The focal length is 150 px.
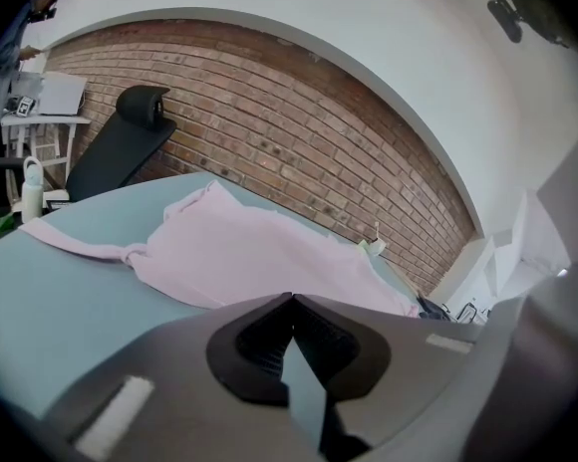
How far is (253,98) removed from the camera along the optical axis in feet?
1.575

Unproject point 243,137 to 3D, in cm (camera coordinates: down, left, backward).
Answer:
(-38.7, 19.0, -54.7)

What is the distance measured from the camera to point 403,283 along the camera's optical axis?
586 mm

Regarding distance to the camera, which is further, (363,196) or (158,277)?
(363,196)

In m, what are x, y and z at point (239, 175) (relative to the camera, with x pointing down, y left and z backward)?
(-0.239, 0.215, -0.610)

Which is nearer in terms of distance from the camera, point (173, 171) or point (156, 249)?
point (156, 249)

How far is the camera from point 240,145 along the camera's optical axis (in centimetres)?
55.9

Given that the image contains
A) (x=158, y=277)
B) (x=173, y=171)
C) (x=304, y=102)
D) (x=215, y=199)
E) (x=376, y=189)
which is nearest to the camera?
(x=158, y=277)

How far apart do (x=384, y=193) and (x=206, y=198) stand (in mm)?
789

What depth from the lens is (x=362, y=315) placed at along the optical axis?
0.218 ft

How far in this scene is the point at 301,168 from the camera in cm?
61.8

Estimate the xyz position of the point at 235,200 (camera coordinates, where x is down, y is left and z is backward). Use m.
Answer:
(-0.068, 0.121, -0.325)

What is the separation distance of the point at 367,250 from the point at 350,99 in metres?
0.751

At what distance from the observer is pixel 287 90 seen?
1.558ft

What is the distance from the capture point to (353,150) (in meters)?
0.597

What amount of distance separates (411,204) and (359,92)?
66.6 cm

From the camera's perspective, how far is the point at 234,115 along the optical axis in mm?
503

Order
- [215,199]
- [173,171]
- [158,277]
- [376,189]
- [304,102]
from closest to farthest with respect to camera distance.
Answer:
[158,277]
[215,199]
[304,102]
[173,171]
[376,189]

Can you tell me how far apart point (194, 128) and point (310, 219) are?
0.674 meters

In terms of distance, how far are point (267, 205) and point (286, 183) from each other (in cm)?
14.1

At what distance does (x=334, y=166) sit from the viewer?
62.3 centimetres

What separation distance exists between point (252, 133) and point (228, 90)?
229mm
